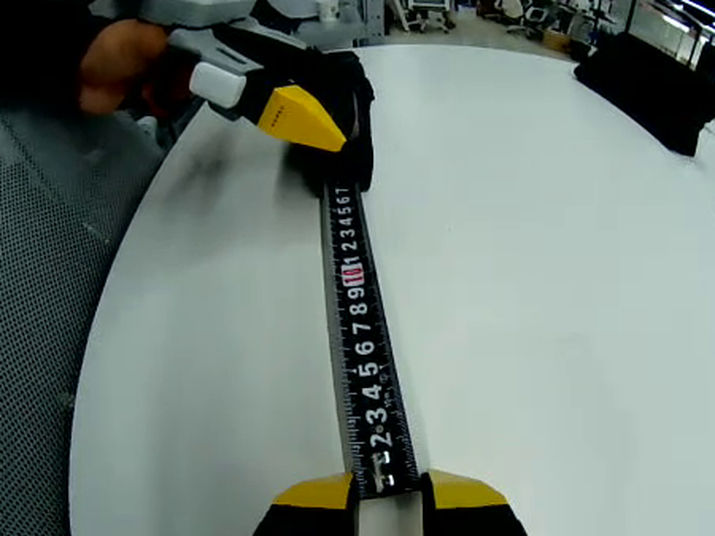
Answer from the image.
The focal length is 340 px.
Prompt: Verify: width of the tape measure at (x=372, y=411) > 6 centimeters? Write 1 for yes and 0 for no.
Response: 0

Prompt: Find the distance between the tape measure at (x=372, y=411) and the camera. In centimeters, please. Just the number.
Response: 12.8

